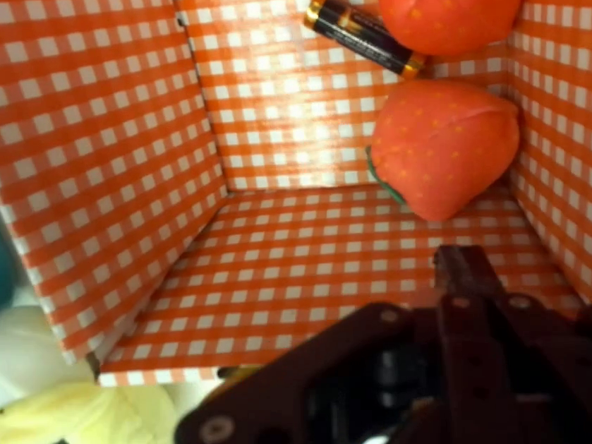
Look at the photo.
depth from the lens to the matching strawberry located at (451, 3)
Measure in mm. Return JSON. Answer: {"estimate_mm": 177}
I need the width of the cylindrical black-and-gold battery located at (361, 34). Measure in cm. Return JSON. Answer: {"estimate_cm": 1.5}
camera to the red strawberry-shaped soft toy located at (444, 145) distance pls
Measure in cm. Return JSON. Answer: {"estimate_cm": 19.1}
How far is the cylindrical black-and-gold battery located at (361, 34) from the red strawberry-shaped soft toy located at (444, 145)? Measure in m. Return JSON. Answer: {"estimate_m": 0.056}
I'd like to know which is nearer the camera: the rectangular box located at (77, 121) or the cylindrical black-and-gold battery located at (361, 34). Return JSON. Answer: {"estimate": "rectangular box"}
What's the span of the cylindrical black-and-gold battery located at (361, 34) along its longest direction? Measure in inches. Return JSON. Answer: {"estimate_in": 2.0}
